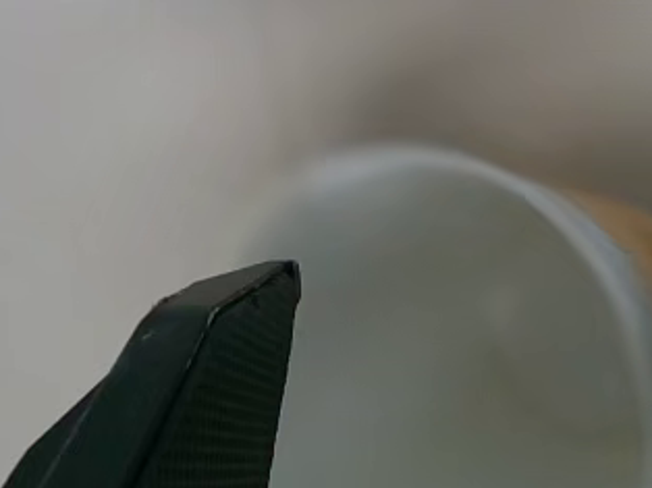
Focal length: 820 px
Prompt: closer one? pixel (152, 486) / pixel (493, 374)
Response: pixel (152, 486)

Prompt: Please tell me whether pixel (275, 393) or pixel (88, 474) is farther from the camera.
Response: pixel (275, 393)

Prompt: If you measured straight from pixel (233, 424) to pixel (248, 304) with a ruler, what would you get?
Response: 1.2cm

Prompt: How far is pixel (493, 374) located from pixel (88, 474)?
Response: 8.9cm

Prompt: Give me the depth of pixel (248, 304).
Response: 8.6cm

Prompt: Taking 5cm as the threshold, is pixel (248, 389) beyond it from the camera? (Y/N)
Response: Y

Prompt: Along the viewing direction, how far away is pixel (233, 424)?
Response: 8.2cm

